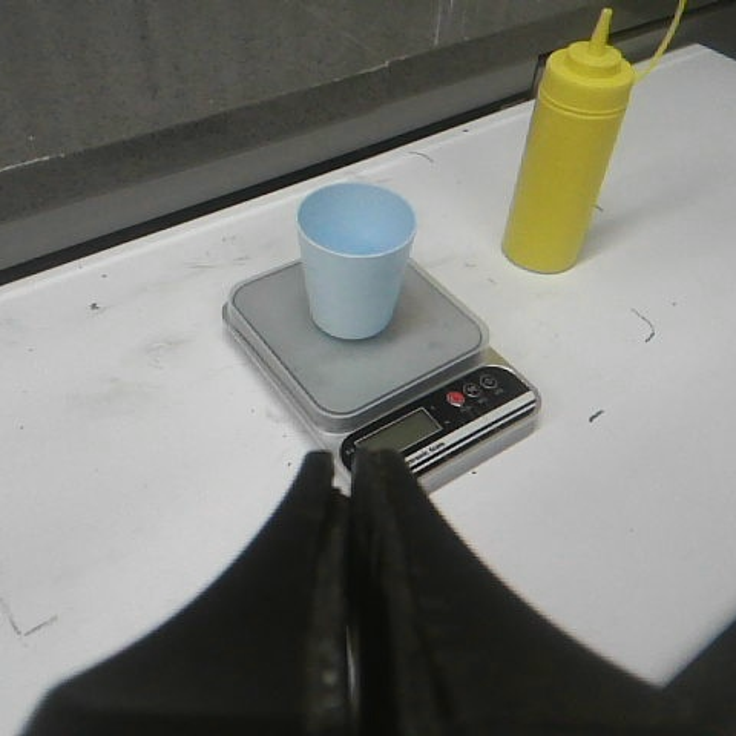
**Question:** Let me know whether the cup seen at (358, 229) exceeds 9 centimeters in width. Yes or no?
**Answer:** no

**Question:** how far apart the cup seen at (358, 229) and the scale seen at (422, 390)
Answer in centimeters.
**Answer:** 11.5 centimeters or so.

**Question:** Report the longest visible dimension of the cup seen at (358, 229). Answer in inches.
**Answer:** It's about 4.0 inches long.

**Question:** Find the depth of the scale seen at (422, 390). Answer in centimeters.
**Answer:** Roughly 48.9 centimeters.

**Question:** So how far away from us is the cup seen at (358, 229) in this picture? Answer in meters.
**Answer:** The cup seen at (358, 229) sits about 0.500 meters away.

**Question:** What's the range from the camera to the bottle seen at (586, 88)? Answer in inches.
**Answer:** 20.0 inches, roughly.

